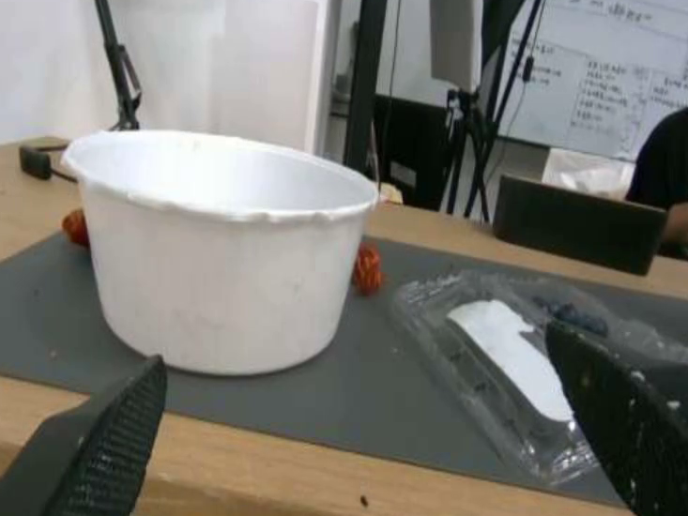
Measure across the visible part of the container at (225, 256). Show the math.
Actual span ≈ 17.6 cm
Edges: (89, 229), (349, 281)
Span in pixels = sqrt((349 - 89)^2 + (281 - 229)^2) = 265 px
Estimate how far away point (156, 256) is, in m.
0.267
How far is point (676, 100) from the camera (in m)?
2.363
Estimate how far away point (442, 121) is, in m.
2.472
